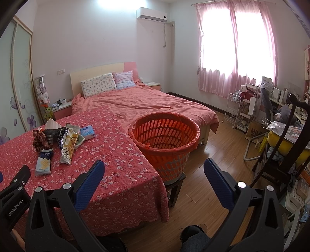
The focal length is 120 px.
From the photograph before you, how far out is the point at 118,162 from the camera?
0.286m

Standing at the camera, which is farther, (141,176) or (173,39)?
(173,39)

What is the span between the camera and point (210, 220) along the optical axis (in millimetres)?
591

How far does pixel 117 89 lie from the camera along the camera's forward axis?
84.17 inches

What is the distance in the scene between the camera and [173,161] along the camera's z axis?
0.369m

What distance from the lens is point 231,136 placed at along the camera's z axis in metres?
1.524

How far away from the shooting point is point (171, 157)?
0.348 metres

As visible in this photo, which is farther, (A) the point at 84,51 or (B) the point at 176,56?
(B) the point at 176,56

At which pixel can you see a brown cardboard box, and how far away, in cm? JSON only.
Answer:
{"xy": [255, 129], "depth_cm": 129.4}

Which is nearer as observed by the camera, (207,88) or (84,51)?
(84,51)

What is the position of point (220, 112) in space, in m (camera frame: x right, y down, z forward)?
(1.378, -0.284, 2.266)

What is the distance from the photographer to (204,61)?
2.147 m

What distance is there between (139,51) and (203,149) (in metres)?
2.461

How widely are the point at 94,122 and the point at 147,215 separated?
0.425 meters

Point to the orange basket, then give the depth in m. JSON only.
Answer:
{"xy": [164, 136], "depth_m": 0.600}

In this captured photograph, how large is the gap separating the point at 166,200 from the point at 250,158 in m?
1.402

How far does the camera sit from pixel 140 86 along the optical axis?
2264 millimetres

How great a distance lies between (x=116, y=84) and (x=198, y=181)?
6.970ft

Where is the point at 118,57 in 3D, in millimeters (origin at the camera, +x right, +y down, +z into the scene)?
(-780, -1471, 2177)
